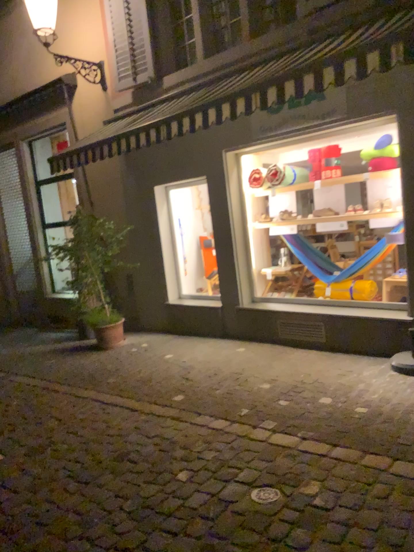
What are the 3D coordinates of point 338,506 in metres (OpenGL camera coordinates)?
(0.72, -1.28, -2.50)

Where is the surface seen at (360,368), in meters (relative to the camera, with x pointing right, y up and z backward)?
(1.45, -0.93, -4.36)

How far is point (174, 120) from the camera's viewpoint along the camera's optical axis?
4602 mm

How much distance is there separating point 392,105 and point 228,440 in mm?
3351

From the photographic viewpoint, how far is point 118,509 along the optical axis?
8.93ft

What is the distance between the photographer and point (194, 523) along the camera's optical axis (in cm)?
250

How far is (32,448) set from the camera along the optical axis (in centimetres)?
371

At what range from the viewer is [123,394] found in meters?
4.65

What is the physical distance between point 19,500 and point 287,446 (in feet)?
5.86

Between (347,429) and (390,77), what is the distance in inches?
123

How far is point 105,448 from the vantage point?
3.53m

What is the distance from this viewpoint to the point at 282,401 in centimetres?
393

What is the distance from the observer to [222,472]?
2977 millimetres

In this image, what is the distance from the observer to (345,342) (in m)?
4.97

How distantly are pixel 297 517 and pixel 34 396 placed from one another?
3399 millimetres

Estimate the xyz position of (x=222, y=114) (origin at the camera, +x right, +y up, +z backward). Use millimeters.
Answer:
(144, 1398, -4152)

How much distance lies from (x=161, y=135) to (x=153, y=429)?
9.46 ft
